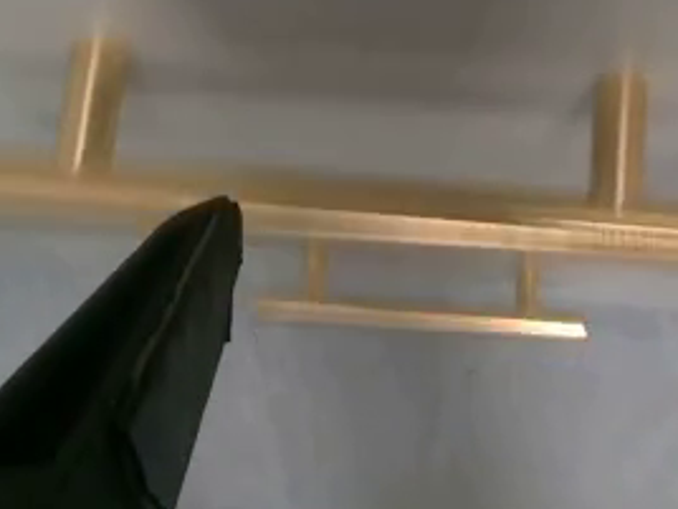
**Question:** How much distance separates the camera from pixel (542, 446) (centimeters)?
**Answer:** 51.2 centimeters

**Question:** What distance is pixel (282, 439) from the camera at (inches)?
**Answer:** 21.3 inches

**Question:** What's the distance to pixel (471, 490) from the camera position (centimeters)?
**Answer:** 51.4 centimeters

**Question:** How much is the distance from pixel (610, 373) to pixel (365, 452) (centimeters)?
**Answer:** 16.3 centimeters

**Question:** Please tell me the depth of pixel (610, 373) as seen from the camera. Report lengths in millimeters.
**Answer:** 513 millimeters

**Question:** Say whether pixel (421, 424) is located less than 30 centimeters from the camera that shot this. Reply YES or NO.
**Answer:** NO

